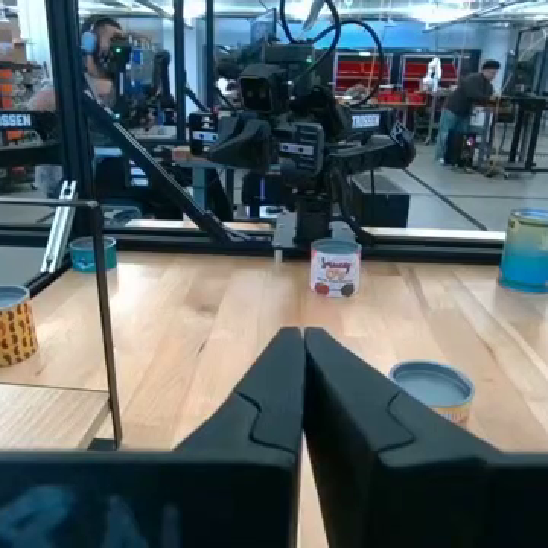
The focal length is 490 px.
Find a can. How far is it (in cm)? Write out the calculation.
Location: (538, 226)
Endpoints: (525, 291), (540, 209)
Apparent size = √((540 − 525)² + (291 − 209)²) = 83 px
Actual size ≈ 10.8 cm
Distance = focal length × actual size ÷ apparent size = 490 × 10.8 ÷ 83 = 63.8 cm
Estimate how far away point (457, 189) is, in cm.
360.4
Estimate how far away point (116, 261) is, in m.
0.714
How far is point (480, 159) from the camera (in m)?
4.105
